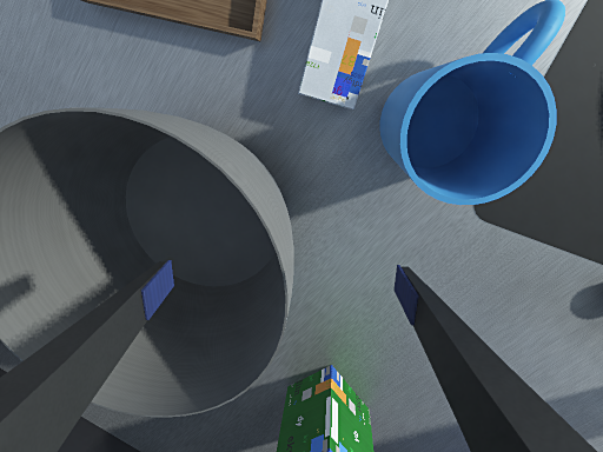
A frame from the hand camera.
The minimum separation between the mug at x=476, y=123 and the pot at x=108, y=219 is 6.6 centimeters.
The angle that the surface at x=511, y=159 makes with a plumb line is 0 deg.
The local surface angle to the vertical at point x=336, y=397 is 0 deg.
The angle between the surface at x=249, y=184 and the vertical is 2 deg.
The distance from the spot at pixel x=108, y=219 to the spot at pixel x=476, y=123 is 27.8 centimeters.
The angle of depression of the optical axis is 68 deg.
